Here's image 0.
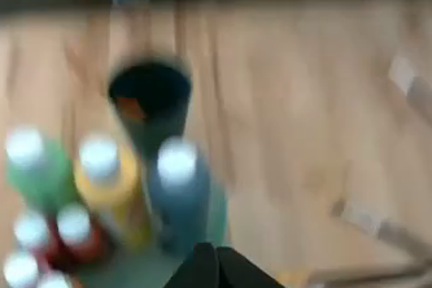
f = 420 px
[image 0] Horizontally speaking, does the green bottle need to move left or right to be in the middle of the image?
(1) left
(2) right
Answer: (2) right
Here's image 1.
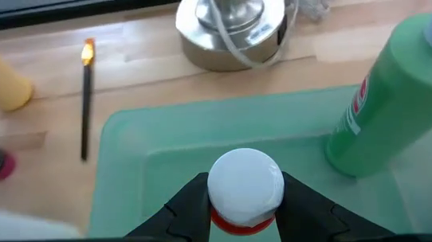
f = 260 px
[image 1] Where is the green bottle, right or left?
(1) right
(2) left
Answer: (1) right
